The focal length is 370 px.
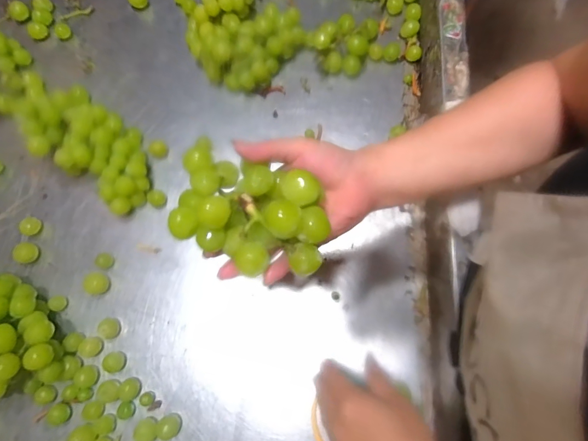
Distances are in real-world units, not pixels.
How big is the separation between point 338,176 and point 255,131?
27.4 cm

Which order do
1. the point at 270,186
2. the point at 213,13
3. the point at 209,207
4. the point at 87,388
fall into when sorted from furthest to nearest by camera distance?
the point at 213,13 > the point at 87,388 > the point at 270,186 > the point at 209,207

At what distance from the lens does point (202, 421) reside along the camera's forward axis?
1.421 feet

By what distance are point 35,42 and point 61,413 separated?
0.555m

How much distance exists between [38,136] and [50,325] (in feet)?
0.779

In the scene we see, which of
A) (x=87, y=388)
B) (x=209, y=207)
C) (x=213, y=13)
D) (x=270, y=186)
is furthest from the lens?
(x=213, y=13)

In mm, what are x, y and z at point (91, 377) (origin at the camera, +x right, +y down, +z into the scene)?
(-241, 187, 442)

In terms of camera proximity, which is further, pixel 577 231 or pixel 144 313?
pixel 144 313

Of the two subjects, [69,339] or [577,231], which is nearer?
[577,231]

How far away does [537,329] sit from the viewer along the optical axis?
16.8cm

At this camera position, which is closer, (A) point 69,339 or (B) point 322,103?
(A) point 69,339

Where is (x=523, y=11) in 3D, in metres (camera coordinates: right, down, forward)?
(0.892, -0.813, 1.412)

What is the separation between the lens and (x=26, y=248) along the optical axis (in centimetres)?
47.9

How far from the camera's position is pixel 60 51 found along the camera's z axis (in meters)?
0.574

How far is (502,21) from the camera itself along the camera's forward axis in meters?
1.429

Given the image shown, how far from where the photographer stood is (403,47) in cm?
54.9

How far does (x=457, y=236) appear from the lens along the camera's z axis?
15.55 inches

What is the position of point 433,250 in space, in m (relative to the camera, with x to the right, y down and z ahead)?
(0.168, 0.035, 0.442)

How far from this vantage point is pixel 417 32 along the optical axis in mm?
545

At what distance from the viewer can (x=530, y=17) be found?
4.683ft

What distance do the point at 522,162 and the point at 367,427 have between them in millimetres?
248

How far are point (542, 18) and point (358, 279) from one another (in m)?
1.578

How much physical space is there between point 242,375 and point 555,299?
37.4 cm
